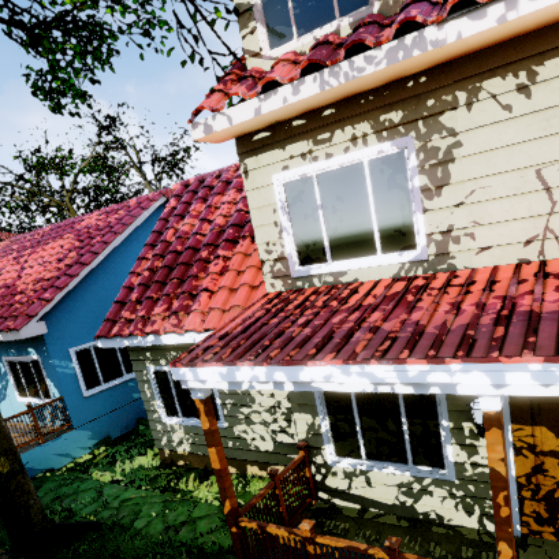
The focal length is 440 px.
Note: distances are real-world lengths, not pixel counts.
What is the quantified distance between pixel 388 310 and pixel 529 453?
2.61m

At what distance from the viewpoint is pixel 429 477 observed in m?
5.55

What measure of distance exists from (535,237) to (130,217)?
12349 mm

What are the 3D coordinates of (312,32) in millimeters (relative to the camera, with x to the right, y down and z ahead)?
(438, -2863, 5624)

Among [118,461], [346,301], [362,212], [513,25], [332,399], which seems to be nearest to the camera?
[513,25]

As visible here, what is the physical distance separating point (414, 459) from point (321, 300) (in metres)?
2.65

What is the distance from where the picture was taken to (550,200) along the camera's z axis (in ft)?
14.2

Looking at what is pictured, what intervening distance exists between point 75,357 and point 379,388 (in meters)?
11.0

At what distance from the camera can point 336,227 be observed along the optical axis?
5.87 meters

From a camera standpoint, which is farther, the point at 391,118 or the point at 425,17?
the point at 391,118

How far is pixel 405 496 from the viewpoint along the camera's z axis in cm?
583

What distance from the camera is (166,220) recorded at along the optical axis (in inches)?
460

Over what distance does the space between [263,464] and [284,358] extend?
5.45 meters

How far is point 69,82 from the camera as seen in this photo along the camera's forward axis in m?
9.53

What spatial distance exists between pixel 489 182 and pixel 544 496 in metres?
3.83

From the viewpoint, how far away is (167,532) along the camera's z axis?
7.51 m

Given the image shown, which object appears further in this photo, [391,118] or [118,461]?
[118,461]

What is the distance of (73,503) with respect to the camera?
9413 mm

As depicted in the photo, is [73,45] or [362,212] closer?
[362,212]

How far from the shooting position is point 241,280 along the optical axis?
27.2 ft

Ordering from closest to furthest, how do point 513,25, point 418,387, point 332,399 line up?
1. point 418,387
2. point 513,25
3. point 332,399

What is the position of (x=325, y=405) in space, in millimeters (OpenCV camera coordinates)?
(723, 1936, 6425)

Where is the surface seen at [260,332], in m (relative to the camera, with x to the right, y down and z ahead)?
(-0.20, 0.65, 5.12)
